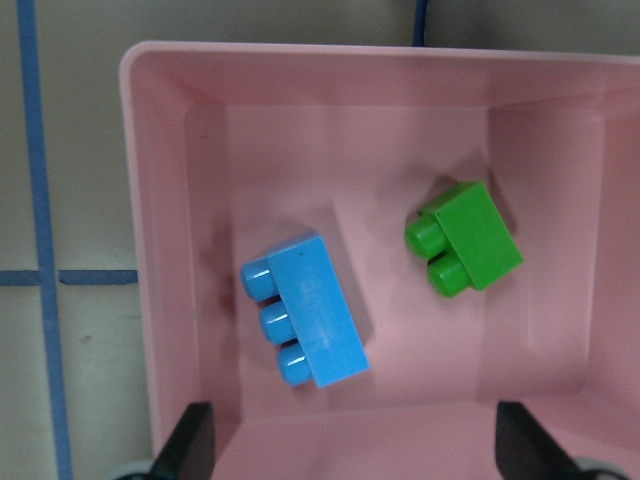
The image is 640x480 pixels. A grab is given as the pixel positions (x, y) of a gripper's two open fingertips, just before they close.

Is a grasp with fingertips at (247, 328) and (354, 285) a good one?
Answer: Yes

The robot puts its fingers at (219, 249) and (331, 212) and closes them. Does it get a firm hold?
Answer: No

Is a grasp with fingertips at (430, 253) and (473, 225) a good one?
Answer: No

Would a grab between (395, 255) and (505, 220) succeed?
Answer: Yes

